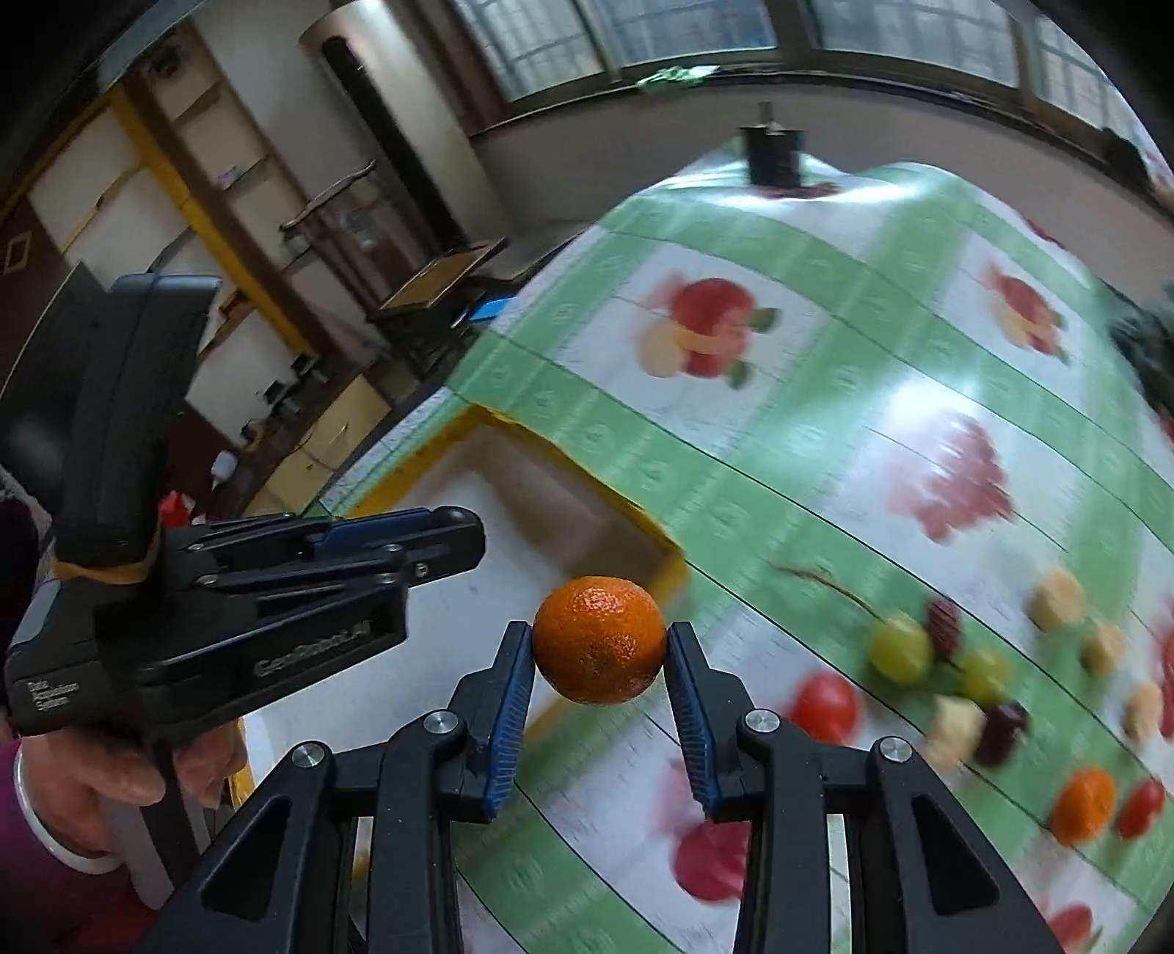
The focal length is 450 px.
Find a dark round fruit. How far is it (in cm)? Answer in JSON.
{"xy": [943, 624], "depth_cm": 14.2}
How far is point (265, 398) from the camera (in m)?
1.460
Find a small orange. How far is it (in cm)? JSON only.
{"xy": [596, 630], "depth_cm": 10.8}
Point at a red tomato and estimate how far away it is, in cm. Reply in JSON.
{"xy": [825, 707], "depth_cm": 14.2}
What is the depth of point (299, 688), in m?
0.082
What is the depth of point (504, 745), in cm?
7.9
